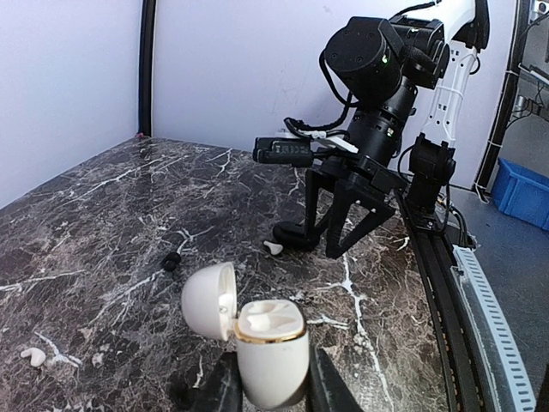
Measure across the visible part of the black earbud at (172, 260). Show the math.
Actual span ≈ 2.7 cm
Edges: (163, 269), (179, 254)
Apparent span = √((179 − 163)² + (269 − 254)²) = 22 px
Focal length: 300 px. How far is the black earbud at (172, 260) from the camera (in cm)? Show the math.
Distance from the camera = focal length × actual span ÷ apparent span = 300 × 2.7 ÷ 22 = 36.8 cm
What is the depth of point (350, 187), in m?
0.254
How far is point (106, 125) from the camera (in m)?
0.689
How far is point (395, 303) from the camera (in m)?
0.325
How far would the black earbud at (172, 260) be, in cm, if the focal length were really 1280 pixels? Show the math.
Distance from the camera = focal length × actual span ÷ apparent span = 1280 × 2.7 ÷ 22 = 157.1 cm
